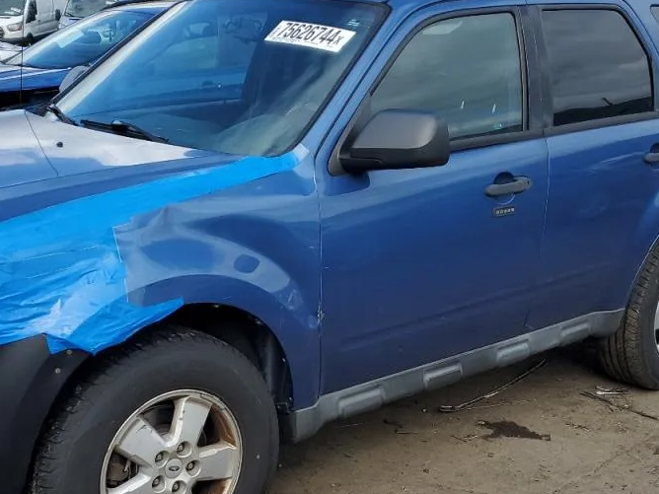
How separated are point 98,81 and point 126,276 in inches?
66.1

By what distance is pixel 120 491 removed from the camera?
2847 mm

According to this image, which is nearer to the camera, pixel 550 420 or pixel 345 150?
pixel 345 150

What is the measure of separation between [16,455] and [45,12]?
2360 cm

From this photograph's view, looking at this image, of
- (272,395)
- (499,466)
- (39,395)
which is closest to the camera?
(39,395)

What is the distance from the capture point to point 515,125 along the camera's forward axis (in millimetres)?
3938

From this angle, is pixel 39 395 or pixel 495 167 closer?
pixel 39 395

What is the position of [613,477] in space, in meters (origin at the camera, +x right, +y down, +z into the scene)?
(1.10, 0.90, 4.03)

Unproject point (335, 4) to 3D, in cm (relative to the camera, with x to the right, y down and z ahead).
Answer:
(2, -87, 376)

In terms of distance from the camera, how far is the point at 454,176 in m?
3.66

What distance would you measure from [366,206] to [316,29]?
0.72 m

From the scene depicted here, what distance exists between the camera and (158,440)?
9.48ft

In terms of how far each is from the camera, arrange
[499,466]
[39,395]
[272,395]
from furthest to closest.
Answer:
[499,466], [272,395], [39,395]

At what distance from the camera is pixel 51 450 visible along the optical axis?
2.70m

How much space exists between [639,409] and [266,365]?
2.21 m

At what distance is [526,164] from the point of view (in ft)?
12.8

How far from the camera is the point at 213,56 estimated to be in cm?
398

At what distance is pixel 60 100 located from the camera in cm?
420

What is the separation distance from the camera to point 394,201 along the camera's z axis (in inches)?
136

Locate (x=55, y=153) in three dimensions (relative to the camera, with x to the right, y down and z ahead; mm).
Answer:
(-897, -308, 3329)

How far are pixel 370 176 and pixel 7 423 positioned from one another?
56.5 inches

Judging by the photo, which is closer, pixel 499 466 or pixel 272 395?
pixel 272 395

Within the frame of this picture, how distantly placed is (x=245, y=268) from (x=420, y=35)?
1.16 m
